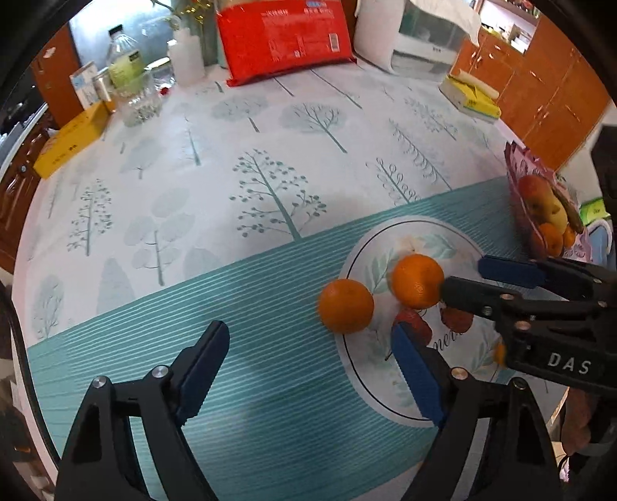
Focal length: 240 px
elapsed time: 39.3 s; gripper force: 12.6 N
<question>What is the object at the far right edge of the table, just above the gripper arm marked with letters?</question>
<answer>A bowl or basket of fruit</answer>
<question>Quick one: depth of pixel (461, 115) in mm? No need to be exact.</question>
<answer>349</answer>
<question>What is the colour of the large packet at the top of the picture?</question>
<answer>Red</answer>
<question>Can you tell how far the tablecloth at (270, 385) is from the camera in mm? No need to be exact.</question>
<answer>155</answer>
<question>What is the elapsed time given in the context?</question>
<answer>39.3 s</answer>
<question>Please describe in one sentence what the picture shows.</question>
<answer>Black robotic grippers are positioned over a table with a patterned covering, on which small round fruits and various household items are placed.</answer>
